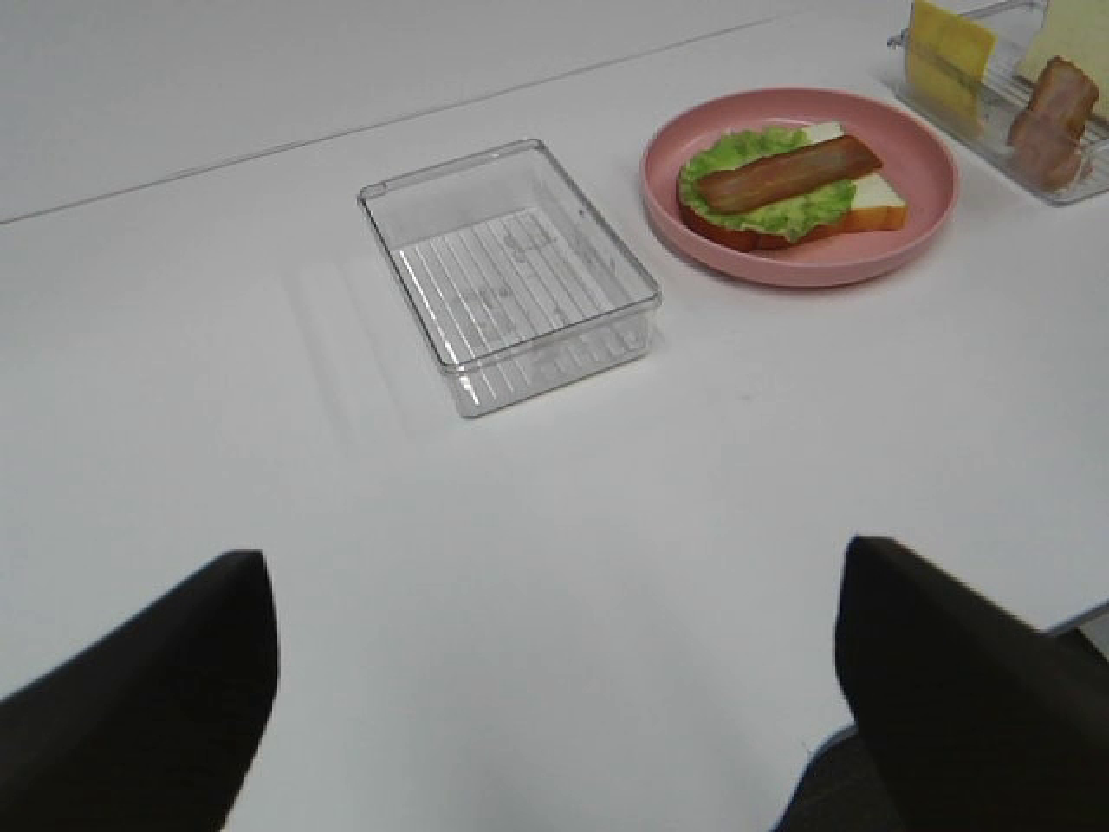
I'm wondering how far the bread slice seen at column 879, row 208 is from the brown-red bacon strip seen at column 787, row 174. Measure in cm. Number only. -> 6.3
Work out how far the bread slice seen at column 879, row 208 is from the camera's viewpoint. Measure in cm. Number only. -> 56.3
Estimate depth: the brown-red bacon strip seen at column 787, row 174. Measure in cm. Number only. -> 57.8
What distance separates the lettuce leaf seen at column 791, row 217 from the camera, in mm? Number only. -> 556
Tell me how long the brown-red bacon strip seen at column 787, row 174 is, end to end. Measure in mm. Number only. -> 125
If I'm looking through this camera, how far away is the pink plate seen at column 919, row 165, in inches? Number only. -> 23.6
